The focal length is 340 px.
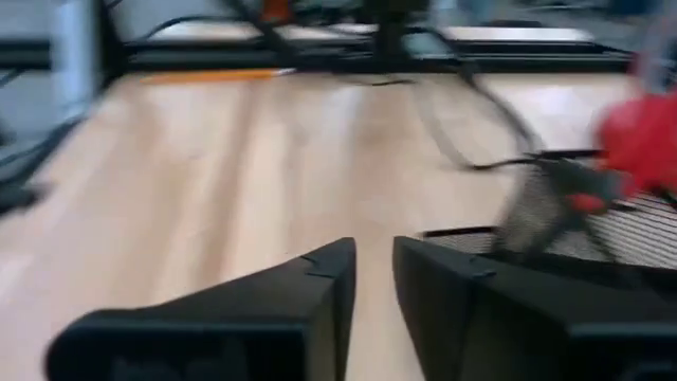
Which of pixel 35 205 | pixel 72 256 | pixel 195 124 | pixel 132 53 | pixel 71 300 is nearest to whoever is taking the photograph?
pixel 71 300

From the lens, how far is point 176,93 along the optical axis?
412 mm

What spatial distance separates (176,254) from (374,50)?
35.8 centimetres

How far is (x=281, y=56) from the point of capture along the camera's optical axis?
0.453 metres

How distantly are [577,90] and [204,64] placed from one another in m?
0.495

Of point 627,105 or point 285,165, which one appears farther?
point 627,105

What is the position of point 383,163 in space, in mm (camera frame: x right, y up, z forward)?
(42, 27, 332)

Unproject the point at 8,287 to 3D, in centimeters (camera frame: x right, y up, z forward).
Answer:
(-22.1, -6.4, 22.6)

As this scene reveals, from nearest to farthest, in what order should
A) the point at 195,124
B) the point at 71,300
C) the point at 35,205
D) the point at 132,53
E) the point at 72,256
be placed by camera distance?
the point at 71,300, the point at 72,256, the point at 35,205, the point at 195,124, the point at 132,53

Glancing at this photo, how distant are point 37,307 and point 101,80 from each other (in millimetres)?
306

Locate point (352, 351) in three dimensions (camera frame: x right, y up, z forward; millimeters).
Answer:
(7, -97, 205)

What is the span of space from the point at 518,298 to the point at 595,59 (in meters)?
0.595

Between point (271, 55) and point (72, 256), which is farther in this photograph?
point (271, 55)

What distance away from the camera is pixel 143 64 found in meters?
0.440

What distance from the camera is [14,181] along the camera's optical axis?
0.952 feet

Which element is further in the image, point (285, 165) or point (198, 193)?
point (285, 165)

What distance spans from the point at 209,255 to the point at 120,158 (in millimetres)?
157

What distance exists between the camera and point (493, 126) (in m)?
0.385

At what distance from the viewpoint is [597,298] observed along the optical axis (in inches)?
1.84

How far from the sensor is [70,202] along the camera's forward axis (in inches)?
11.08

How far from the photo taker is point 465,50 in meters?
0.489

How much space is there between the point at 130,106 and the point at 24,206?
16.1 cm

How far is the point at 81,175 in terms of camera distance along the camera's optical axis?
0.306 metres
